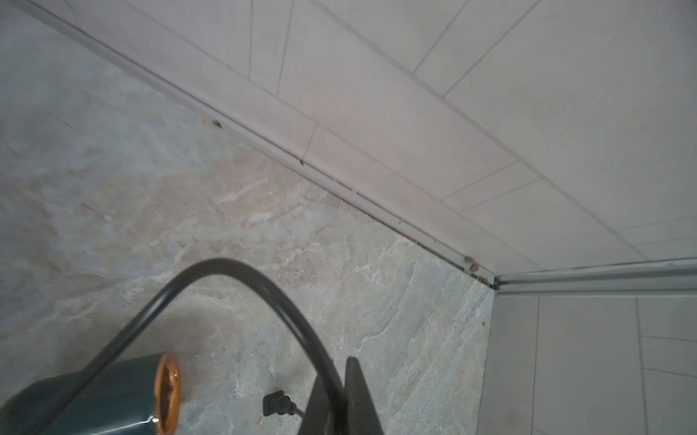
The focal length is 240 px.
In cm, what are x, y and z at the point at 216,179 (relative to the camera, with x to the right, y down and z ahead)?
(-17.0, -6.7, 34.3)

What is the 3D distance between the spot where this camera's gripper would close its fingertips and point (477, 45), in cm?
23.9

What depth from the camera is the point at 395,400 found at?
1.184 ft

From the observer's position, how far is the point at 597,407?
0.303 meters

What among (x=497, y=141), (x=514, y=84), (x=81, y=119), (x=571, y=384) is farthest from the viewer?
(x=571, y=384)

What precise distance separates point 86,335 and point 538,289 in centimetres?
64.6

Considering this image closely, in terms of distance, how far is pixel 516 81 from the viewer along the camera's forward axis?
0.675 ft

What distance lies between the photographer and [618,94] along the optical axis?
18.9 cm

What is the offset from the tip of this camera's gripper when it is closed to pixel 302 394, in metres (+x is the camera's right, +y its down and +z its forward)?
(-0.046, 0.149, 0.225)

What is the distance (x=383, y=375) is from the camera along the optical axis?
36.3 centimetres

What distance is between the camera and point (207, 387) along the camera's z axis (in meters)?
0.287

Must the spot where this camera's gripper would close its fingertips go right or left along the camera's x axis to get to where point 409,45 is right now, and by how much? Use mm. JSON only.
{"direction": "right", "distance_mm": 61}

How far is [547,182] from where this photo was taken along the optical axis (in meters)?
0.279

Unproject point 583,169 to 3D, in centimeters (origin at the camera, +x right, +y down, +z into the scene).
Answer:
(25.3, -5.9, 25.1)

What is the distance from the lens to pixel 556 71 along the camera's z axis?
19.0 cm

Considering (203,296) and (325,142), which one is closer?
(203,296)

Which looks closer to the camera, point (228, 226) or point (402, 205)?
point (228, 226)

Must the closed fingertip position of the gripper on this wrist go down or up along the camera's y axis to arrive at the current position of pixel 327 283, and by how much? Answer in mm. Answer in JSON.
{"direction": "down", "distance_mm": 23}

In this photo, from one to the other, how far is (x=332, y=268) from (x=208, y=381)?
0.201 metres

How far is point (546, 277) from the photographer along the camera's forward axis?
0.421 metres

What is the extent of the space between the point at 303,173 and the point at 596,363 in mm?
473

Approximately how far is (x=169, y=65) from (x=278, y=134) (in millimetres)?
161

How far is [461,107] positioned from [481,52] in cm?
5.0

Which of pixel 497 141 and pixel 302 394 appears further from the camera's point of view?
pixel 302 394

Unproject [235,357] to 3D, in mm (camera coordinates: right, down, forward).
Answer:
(-127, 147, 303)

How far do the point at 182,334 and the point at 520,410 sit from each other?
0.488 metres

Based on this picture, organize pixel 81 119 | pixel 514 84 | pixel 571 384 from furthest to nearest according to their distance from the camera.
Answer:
pixel 571 384
pixel 81 119
pixel 514 84
